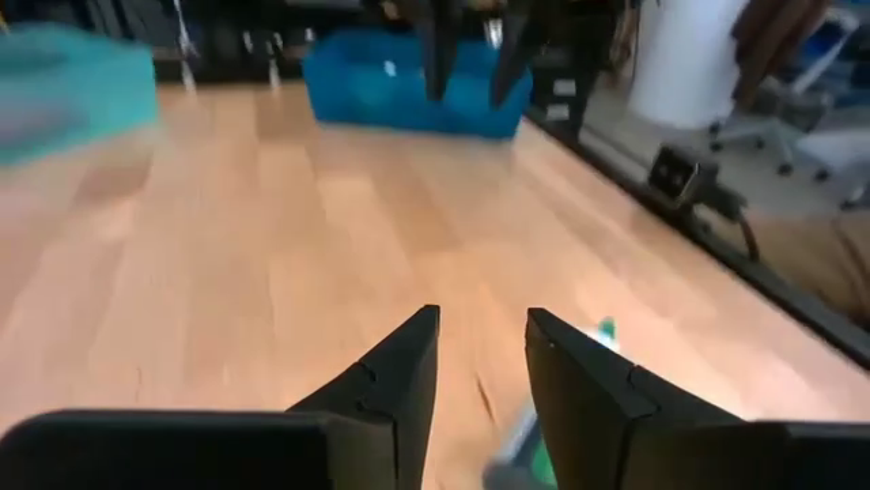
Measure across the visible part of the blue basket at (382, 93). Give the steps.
Physical size ≈ 24.8 cm
Edge pixels: (304, 71), (530, 94)
Apparent size = √((530 − 304)² + (94 − 71)²) = 227 px
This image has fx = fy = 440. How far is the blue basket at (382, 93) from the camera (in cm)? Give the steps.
Depth = focal length × physical size ÷ apparent size = 440 × 24.8 ÷ 227 = 48.1 cm
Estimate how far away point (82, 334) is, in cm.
24.4
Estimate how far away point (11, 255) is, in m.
0.29
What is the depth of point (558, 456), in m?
0.08
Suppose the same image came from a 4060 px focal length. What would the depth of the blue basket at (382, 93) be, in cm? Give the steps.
Depth = focal length × physical size ÷ apparent size = 4060 × 24.8 ÷ 227 = 443.6 cm
